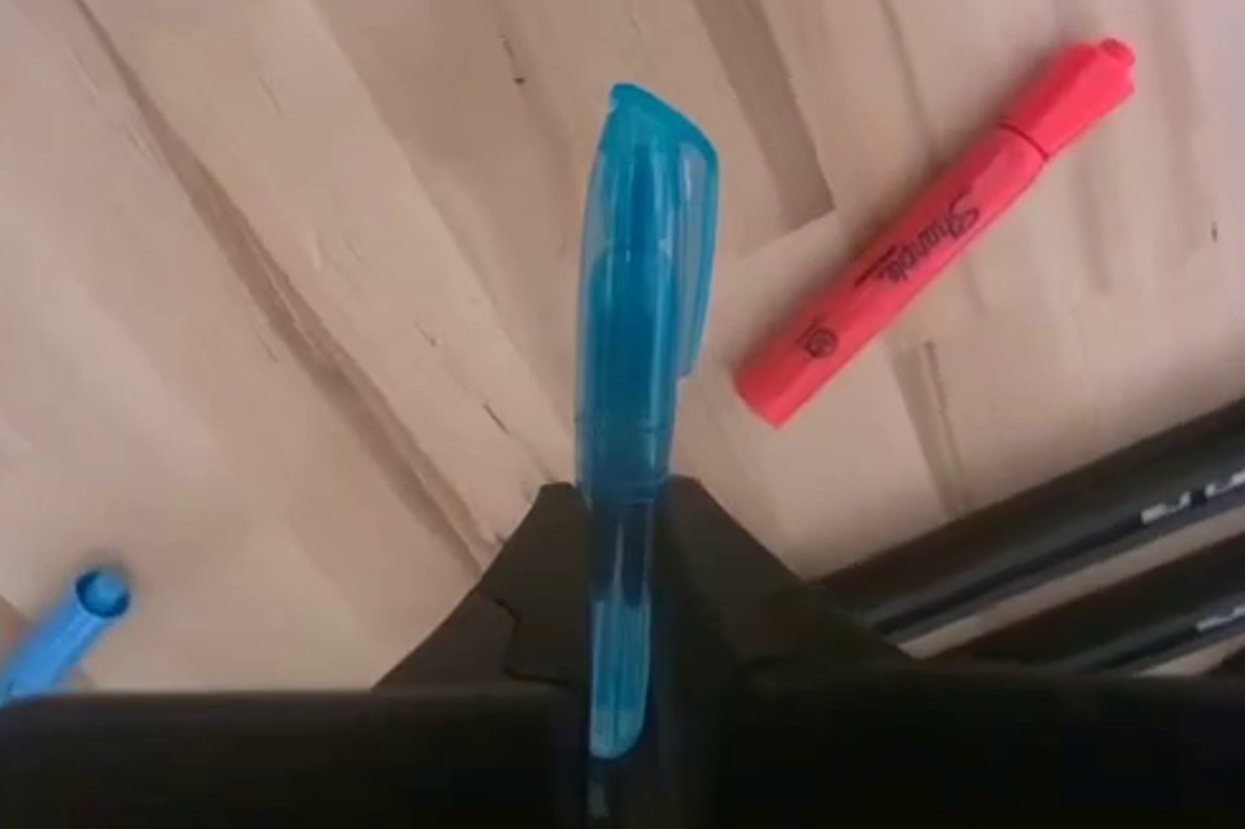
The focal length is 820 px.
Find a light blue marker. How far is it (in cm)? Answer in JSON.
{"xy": [640, 297], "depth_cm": 9.7}
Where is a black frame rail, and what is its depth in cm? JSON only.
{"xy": [1142, 526], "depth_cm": 24.8}
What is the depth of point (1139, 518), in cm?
24.8
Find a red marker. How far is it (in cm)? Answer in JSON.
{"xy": [936, 231], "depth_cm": 20.5}
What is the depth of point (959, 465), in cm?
25.4
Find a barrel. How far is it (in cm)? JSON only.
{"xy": [622, 498], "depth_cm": 9.8}
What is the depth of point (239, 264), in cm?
21.6
